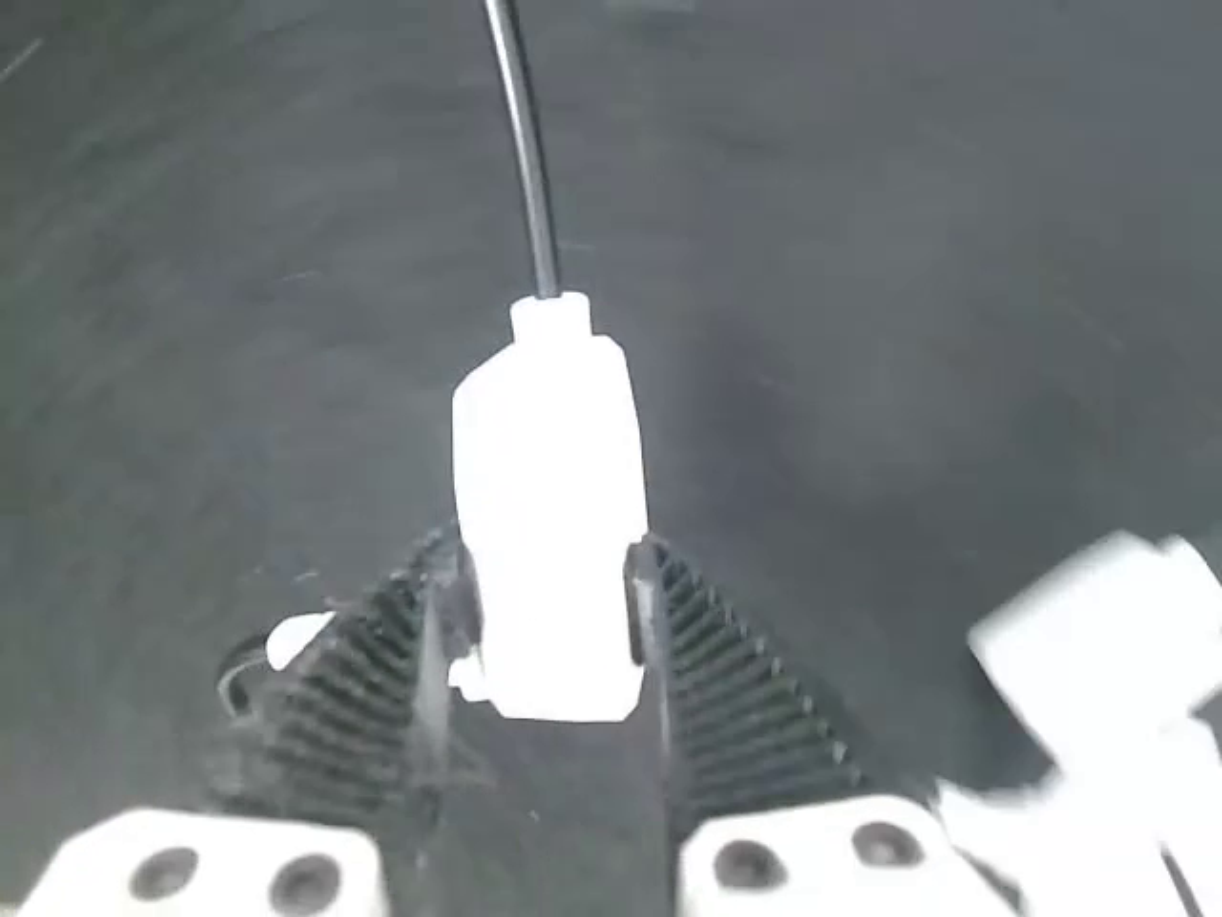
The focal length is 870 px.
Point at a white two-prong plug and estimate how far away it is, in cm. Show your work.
Pixel: (550, 499)
Opposite edges: (549, 300), (549, 719)
Apparent size = 719 - 300 = 419 px
Actual size ≈ 6.3 cm
Distance from the camera = focal length * actual size / apparent size = 870 * 6.3 / 419 = 13.1 cm
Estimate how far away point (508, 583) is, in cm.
13.0
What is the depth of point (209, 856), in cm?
7.2
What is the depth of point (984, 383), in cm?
19.5
